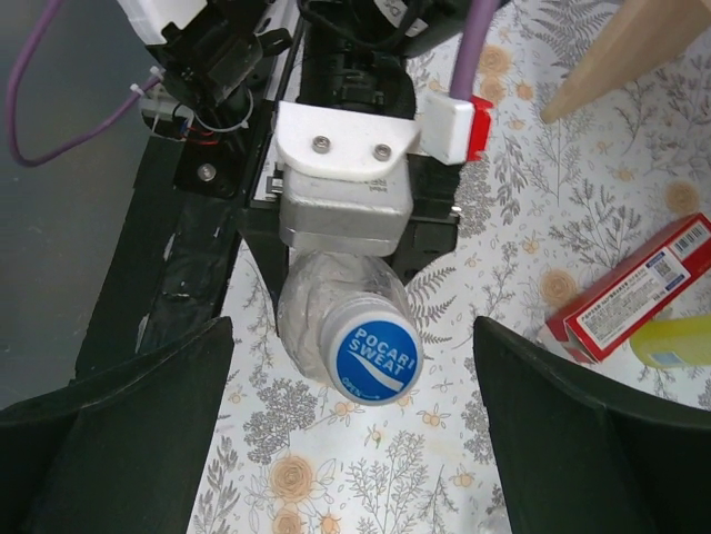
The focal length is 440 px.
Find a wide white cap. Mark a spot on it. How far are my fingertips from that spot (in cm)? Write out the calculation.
Where the fingertips would meet: pixel (351, 328), depth: about 14.9 cm
Wide white cap: pixel (369, 344), depth: about 12.8 cm
Ahead = object depth - fingertip depth = 12.8 - 14.9 = -2.1 cm
Right of the fingertips: about 0.5 cm
Down from the fingertips: about 0.2 cm
Distance = sqrt(ahead^2 + right^2 + down^2) = sqrt((-2.1)^2 + 0.5^2 + 0.2^2) = 2.2 cm
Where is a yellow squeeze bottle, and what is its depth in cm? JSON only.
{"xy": [678, 342], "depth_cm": 38.0}
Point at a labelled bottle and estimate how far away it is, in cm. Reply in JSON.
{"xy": [349, 336], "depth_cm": 12.7}
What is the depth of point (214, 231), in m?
0.46
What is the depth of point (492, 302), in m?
0.45
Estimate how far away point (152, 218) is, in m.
0.46
